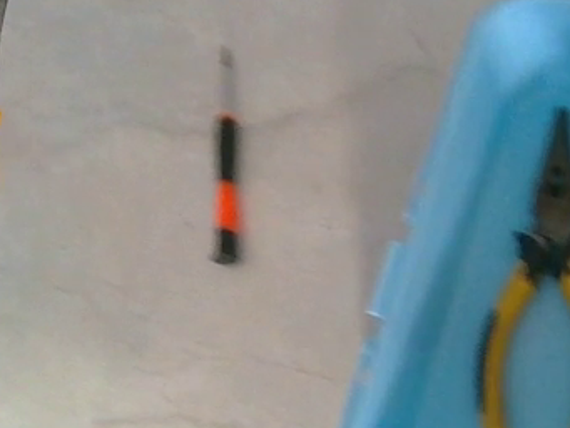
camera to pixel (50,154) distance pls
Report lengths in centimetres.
49.0 cm
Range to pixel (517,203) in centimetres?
31.8 cm
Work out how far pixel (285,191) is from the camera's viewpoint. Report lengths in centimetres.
38.7 cm
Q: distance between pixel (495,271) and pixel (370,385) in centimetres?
9.9 cm
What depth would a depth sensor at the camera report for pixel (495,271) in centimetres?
31.1 cm
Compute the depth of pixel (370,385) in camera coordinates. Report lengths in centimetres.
25.1 cm
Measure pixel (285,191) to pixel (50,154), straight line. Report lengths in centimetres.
19.7 cm
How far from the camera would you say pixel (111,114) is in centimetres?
47.5 cm
